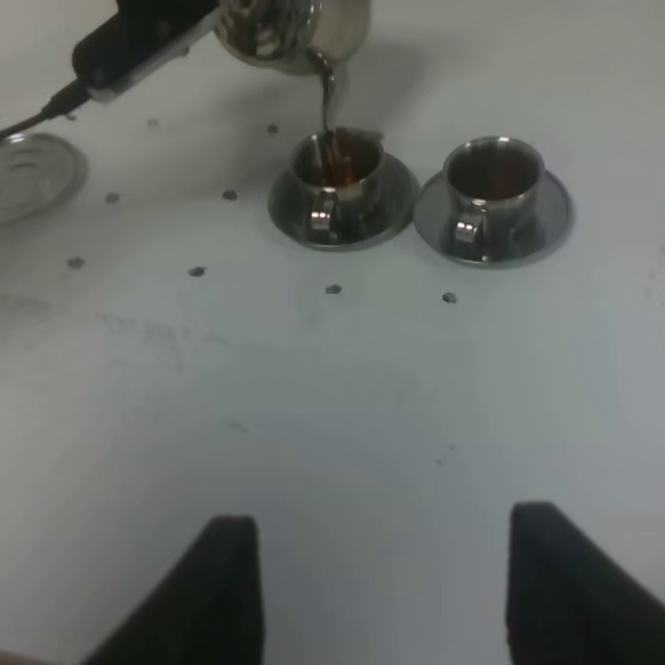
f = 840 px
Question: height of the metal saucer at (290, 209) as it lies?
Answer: About 1.7 centimeters

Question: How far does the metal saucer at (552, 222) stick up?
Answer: About 1.7 centimeters

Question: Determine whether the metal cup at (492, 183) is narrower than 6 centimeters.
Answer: Yep

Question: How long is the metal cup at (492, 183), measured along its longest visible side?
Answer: About 7.5 centimeters

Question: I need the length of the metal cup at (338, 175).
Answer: About 7.5 centimeters

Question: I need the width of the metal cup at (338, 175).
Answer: About 5.0 centimeters

